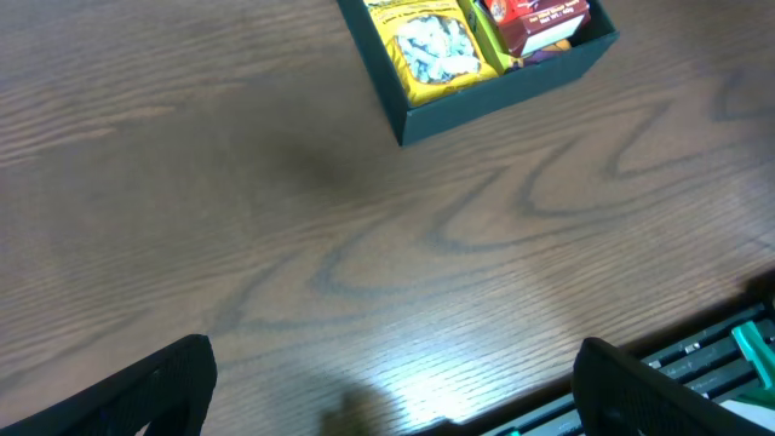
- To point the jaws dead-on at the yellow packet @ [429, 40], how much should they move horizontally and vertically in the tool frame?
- right: 0.036 m / up: 0.061 m
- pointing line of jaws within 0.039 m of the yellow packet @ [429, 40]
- no
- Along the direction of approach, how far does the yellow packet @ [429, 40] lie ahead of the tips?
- approximately 0.339 m
